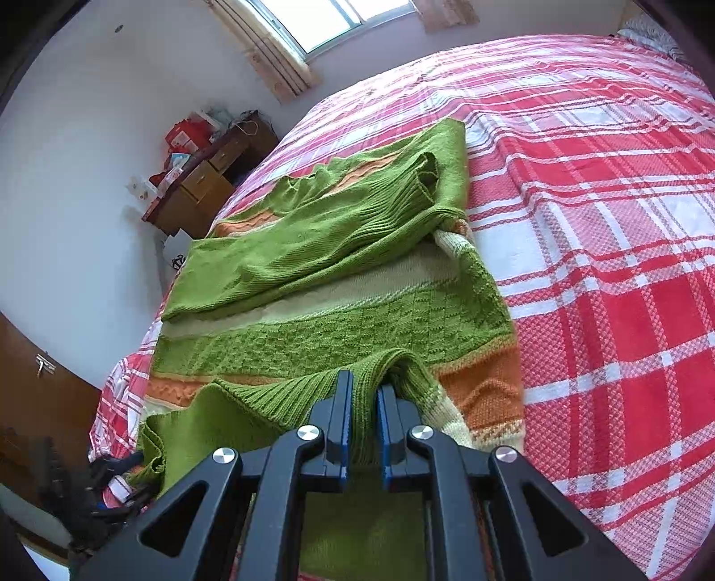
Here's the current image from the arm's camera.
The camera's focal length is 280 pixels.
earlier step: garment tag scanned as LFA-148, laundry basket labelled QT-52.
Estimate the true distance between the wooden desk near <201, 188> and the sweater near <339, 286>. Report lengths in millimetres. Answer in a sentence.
In the real scene, the wooden desk near <201, 188> and the sweater near <339, 286> are separated by 1692 millimeters, point to point.

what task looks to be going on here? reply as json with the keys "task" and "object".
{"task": "folding clothes", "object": "green striped sweater"}

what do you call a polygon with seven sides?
a seven-sided polygon is called a heptagon.

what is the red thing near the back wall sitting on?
the wooden desk

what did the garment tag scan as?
LFA-148

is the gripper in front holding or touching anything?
yes, it's got a bit of the green knitted fabric between its fingers.

